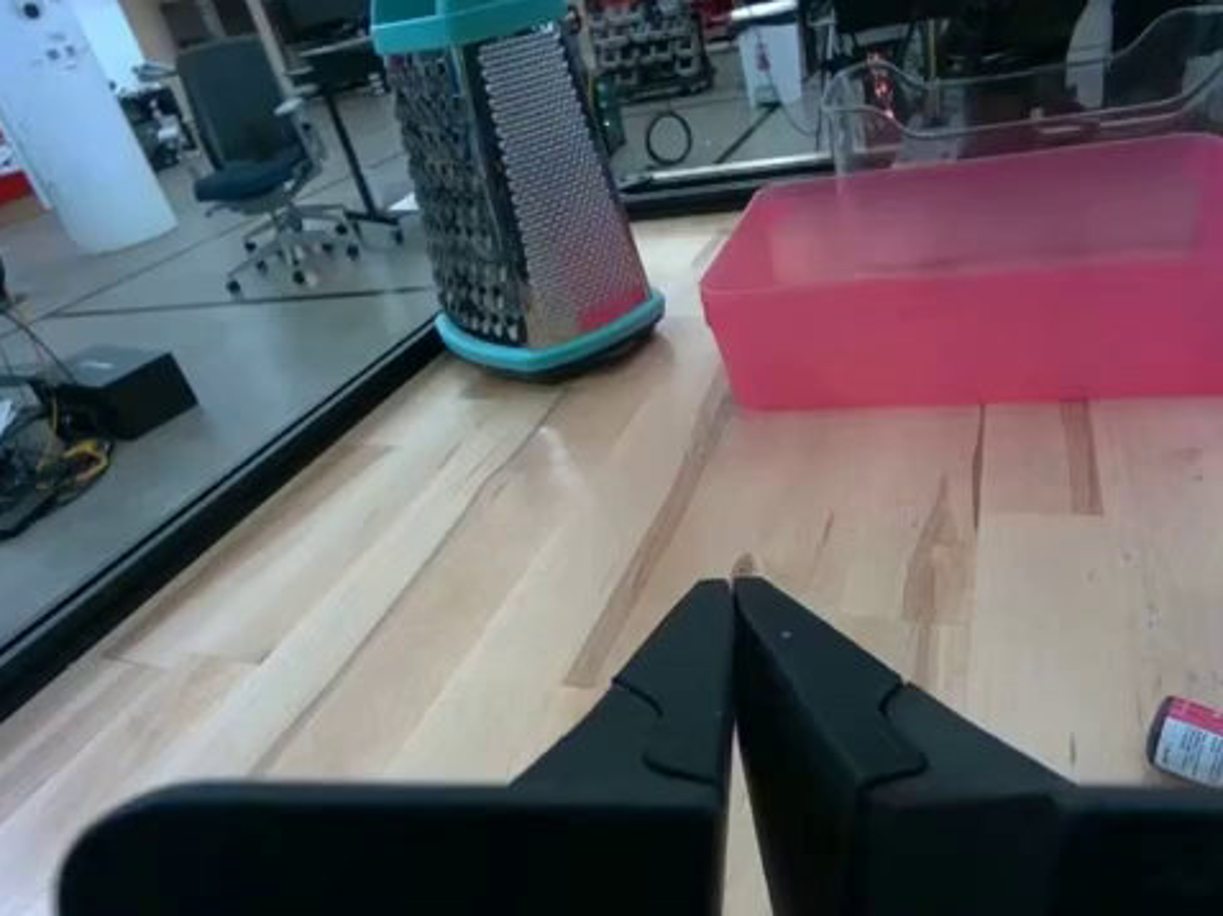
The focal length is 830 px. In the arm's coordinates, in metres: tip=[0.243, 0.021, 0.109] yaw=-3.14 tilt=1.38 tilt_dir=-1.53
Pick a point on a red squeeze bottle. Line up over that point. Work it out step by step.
Red squeeze bottle: pixel (1208, 748)
Where the gripper would land: below the image
Gap right in the image ≈ 0.105 m
Gap up in the image ≈ 0.054 m
Image right, in the arm's axes = (cos(yaw), sin(yaw)) = (cos(-3.14), sin(-3.14)) = (-1.000, -0.002)
Image up, in the arm's axes = (-sin(yaw), cos(yaw)) = (0.002, -1.000)
Move = gap right * image right + gap up * image up = 0.105 * (-1.000, -0.002) + 0.054 * (0.002, -1.000) = (-0.105, -0.054) m
Target = tip + move = (0.243, 0.021) + (-0.105, -0.054) = (0.138, -0.033) m
Length of the move = sqrt((-0.105)^2 + (-0.054)^2) = 0.118 m
Lined up before moving (within 0.02 m)? 0.118 >= 0.02, so no
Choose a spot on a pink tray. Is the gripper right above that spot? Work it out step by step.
Pink tray: pixel (1086, 272)
Where the gripper would land: below the image
Gap right in the image ≈ 0.152 m
Gap up in the image ≈ 0.242 m
Image right, in the arm's axes = (cos(yaw), sin(yaw)) = (cos(-3.14), sin(-3.14)) = (-1.000, -0.002)
Image up, in the arm's axes = (-sin(yaw), cos(yaw)) = (0.002, -1.000)
Move = gap right * image right + gap up * image up = 0.152 * (-1.000, -0.002) + 0.242 * (0.002, -1.000) = (-0.152, -0.242) m
Target = tip + move = (0.243, 0.021) + (-0.152, -0.242) = (0.091, -0.221) m
Length of the move = sqrt((-0.152)^2 + (-0.242)^2) = 0.286 m
Lined up (within 0.02 m)? 0.286 >= 0.02, so no
